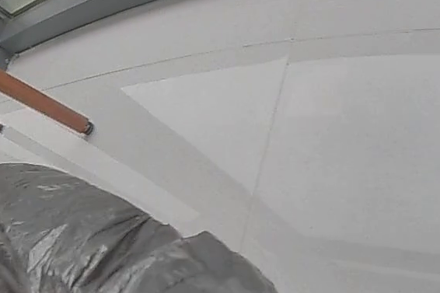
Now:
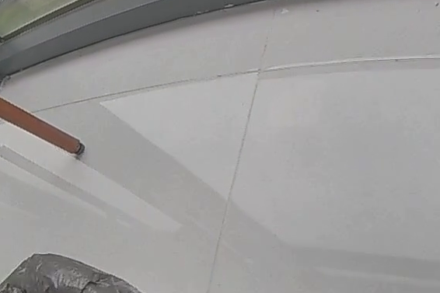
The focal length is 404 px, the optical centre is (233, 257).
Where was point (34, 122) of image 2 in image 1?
[42, 99]
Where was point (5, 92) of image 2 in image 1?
[13, 69]
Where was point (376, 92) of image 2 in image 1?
[427, 66]
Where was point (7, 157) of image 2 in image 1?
[13, 138]
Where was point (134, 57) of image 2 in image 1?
[150, 30]
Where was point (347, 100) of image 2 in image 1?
[394, 75]
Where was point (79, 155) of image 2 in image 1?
[88, 136]
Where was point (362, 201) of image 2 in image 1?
[412, 192]
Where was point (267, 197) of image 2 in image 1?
[299, 183]
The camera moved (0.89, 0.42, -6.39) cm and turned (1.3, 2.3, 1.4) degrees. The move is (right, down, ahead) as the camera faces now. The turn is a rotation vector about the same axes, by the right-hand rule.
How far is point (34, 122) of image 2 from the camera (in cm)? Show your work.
In image 1: (42, 99)
Lens distortion: too large to triangulate
Depth by eye ≈ 56.8 cm
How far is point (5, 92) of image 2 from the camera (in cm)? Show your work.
In image 1: (13, 69)
Lens distortion: too large to triangulate
Depth by eye ≈ 88.0 cm
